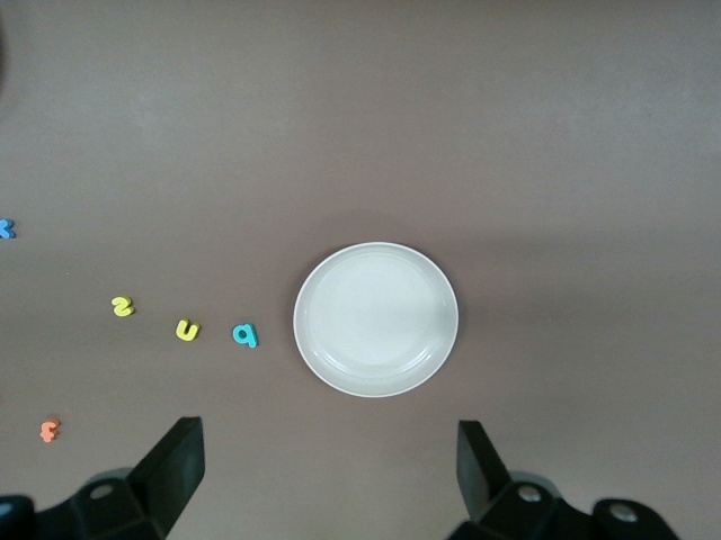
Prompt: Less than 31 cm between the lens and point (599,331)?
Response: No

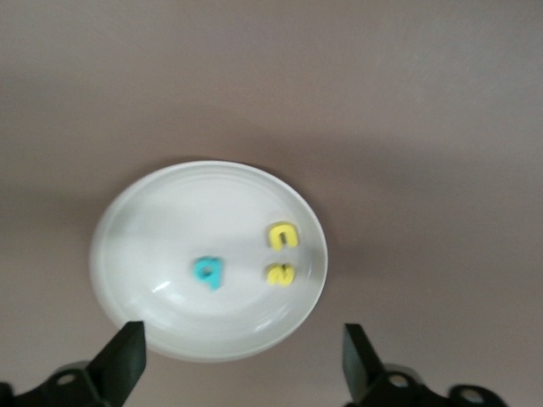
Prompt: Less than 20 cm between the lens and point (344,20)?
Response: No

